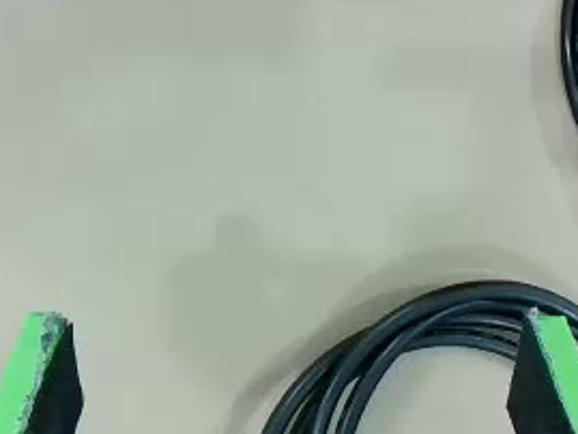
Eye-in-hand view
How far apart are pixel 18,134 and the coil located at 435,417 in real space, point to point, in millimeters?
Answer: 171
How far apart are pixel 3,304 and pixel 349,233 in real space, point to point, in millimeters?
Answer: 116
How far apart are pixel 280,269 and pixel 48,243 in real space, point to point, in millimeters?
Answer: 76
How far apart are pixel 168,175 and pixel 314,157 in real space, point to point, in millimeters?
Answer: 48
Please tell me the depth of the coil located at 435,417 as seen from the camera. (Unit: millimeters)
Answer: 264
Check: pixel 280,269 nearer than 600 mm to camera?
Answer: Yes
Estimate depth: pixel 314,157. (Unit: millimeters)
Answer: 256
